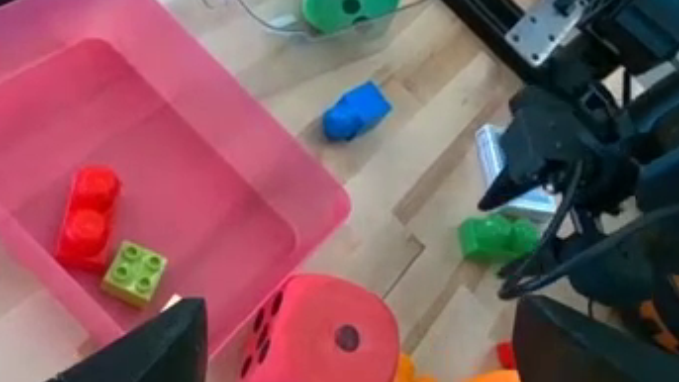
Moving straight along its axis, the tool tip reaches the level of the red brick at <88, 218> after 27.8 centimeters.
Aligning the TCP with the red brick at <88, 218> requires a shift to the left.
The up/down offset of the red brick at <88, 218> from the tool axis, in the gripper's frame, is 8.7 centimeters down.
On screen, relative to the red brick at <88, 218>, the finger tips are lower.
